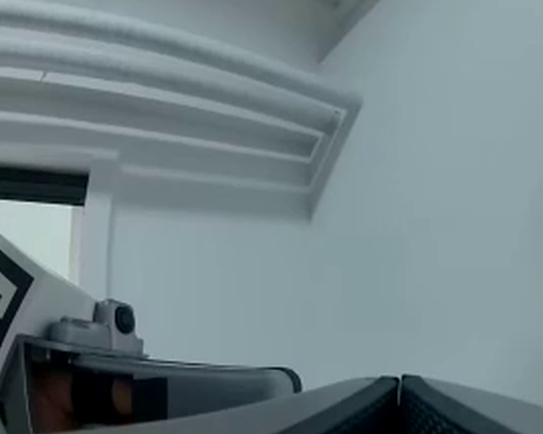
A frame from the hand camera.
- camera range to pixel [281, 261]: 1.55 metres
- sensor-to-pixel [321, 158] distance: 1.56 metres
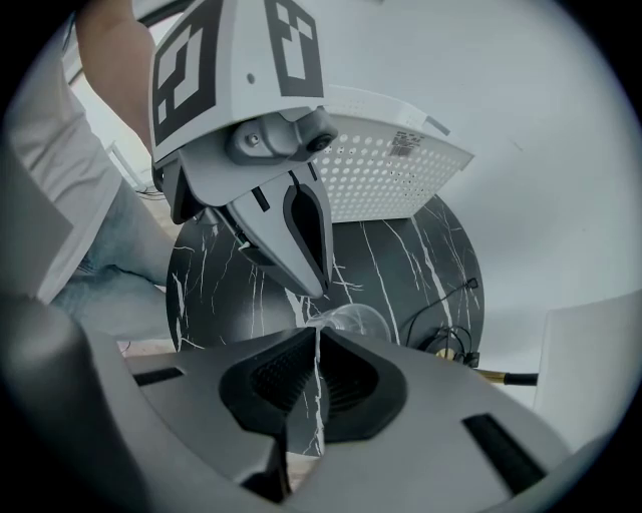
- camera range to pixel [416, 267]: 0.30 metres
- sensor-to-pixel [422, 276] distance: 0.29 metres
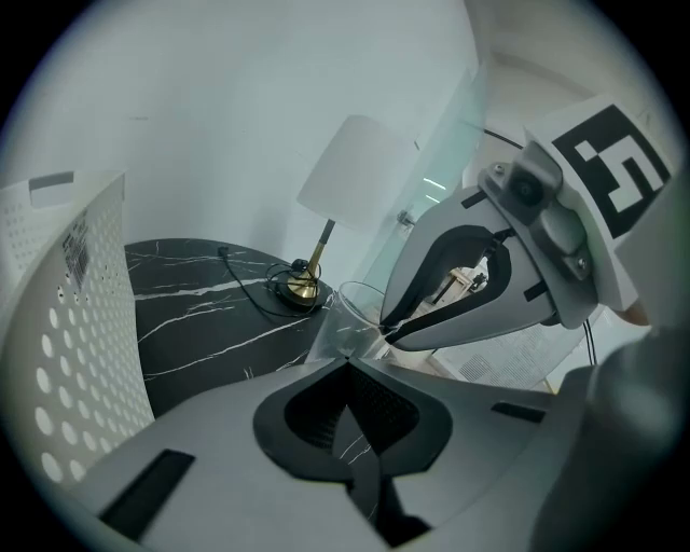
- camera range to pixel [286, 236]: 0.57 metres
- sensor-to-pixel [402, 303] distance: 0.10 metres
